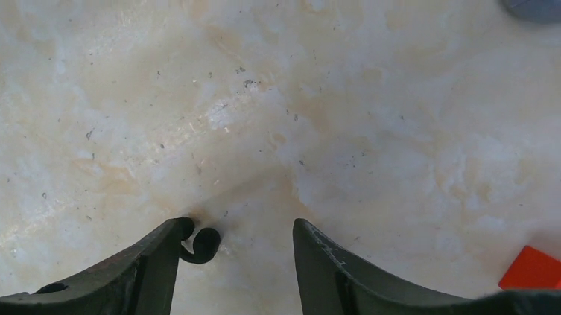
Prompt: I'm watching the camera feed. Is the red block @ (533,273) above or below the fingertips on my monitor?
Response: In the 2D image, the red block @ (533,273) is below the fingertips.

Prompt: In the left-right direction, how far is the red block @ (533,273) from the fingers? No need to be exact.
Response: Close to 14 centimetres right.

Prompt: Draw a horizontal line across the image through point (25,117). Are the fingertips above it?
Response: No.

